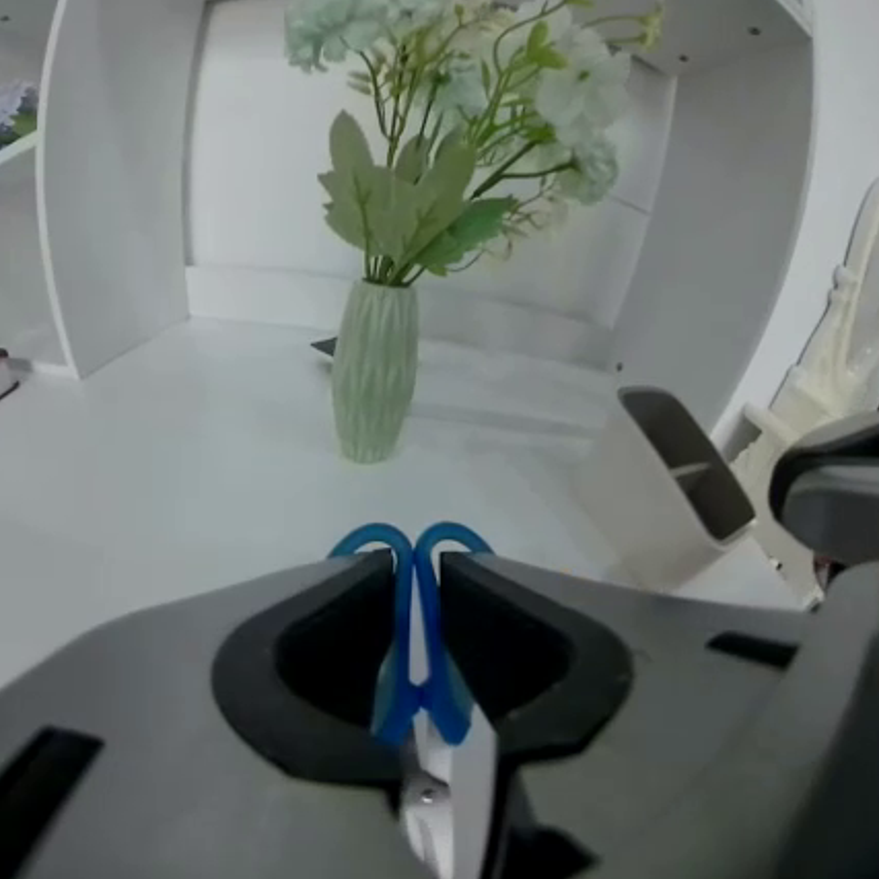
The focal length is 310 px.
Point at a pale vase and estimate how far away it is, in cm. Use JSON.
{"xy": [373, 367], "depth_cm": 17.9}
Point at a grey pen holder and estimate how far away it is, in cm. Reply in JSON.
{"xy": [686, 472], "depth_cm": 17.6}
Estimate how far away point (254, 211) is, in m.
0.380
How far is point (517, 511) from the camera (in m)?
0.211
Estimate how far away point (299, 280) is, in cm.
41.9
